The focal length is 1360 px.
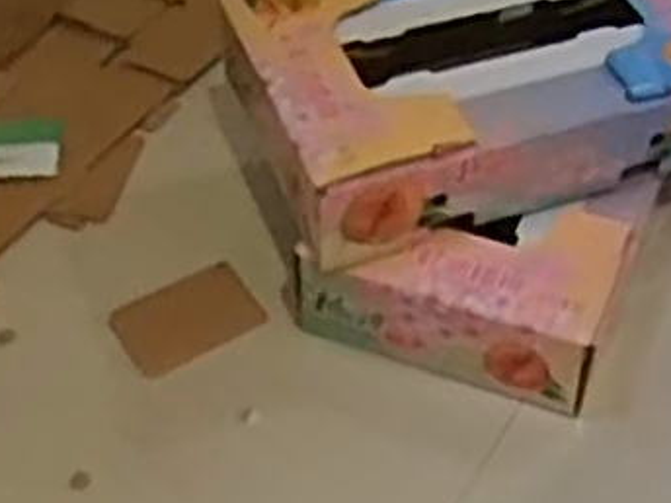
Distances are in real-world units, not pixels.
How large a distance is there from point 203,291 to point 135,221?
0.341ft

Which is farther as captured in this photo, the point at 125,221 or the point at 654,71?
the point at 125,221

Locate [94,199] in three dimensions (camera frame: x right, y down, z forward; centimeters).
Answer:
(-21.3, -4.8, 126.9)

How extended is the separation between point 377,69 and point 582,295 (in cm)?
24.7

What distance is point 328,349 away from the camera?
1.157 m

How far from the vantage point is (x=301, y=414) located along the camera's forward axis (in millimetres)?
1120

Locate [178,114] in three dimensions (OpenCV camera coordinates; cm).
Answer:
(-14.9, -13.4, 134.0)

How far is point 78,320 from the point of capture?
1192mm

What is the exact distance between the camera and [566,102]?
42.06 inches

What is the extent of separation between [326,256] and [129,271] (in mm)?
222

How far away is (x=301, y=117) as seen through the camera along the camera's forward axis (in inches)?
41.92

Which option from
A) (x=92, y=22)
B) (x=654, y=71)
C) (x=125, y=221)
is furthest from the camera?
(x=92, y=22)

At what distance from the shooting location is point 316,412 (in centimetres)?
112.3

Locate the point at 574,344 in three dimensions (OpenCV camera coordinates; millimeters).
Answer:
(184, 72, 1042)

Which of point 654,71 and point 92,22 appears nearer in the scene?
point 654,71

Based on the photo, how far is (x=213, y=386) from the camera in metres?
1.139

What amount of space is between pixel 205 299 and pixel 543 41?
364mm

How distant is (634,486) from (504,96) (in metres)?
0.344

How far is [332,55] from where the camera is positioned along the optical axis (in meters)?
1.101

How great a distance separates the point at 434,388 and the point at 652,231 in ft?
0.860

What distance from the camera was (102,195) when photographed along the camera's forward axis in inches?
50.09

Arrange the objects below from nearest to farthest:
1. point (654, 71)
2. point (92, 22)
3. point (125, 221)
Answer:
1. point (654, 71)
2. point (125, 221)
3. point (92, 22)
